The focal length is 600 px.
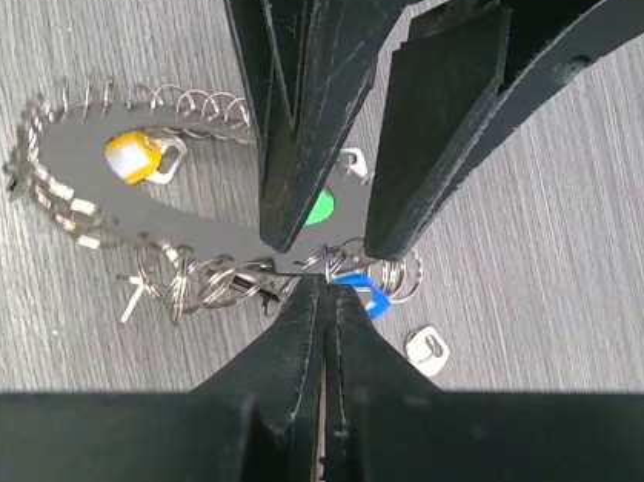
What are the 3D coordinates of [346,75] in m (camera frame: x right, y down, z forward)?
(0.005, -0.035, 0.128)

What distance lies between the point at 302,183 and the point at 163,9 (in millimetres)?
175

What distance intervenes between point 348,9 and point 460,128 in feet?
0.16

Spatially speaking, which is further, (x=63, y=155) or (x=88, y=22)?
(x=88, y=22)

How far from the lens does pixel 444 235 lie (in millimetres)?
327

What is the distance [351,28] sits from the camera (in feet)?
0.39

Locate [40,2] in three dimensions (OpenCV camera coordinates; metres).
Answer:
(-0.123, -0.104, 0.260)

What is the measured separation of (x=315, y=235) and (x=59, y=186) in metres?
0.11

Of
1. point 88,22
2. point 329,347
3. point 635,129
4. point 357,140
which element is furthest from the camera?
point 635,129

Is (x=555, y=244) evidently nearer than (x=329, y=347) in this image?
No

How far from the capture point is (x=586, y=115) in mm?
371

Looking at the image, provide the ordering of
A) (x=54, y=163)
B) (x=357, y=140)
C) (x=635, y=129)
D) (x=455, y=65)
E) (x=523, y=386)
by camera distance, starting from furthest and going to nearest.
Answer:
(x=635, y=129) > (x=523, y=386) > (x=357, y=140) > (x=54, y=163) > (x=455, y=65)

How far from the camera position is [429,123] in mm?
163

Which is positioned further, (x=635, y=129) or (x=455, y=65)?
(x=635, y=129)

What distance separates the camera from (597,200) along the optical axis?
369 millimetres

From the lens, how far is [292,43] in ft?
0.48

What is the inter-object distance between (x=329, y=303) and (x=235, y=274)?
154 mm

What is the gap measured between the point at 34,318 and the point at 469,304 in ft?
0.70

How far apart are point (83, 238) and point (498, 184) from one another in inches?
8.75

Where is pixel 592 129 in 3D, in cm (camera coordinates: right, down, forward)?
(17.1, -7.0, 37.2)

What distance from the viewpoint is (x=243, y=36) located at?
16.6 centimetres

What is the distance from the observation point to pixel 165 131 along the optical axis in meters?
0.27

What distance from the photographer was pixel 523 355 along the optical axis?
1.118 ft
